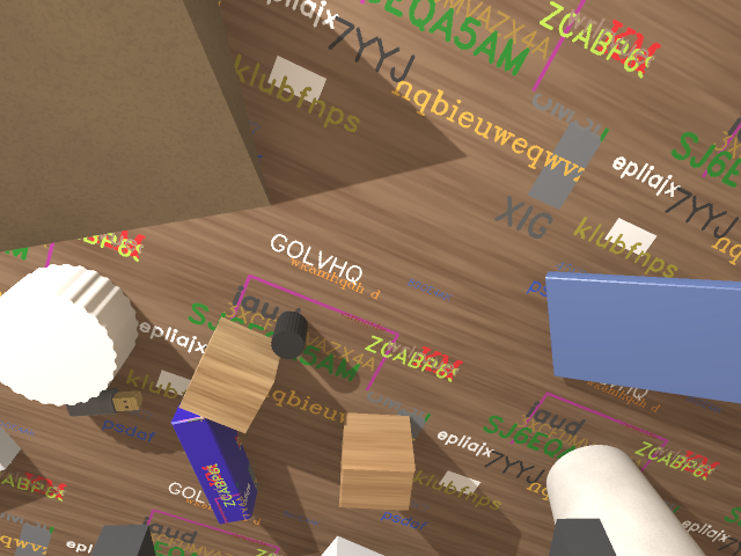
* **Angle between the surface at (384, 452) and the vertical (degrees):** 0°
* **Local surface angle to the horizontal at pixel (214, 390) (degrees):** 0°
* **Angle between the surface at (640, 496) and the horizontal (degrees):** 84°
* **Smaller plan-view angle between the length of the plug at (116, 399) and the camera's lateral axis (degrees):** 4°
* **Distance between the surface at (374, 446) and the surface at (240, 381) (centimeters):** 8cm
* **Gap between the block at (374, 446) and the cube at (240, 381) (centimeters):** 5cm
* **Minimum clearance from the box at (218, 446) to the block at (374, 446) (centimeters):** 5cm
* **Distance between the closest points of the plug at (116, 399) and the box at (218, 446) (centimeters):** 2cm
